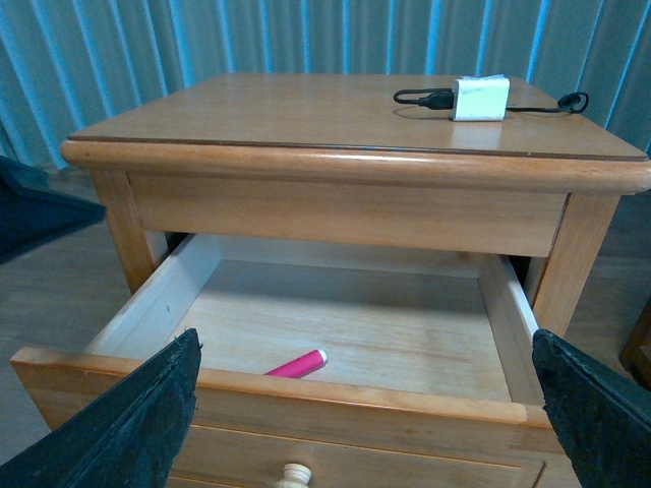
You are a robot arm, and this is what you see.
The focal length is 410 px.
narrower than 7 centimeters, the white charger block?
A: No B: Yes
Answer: B
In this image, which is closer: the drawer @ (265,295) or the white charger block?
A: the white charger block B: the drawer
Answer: A
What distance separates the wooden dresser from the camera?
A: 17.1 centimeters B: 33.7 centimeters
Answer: B
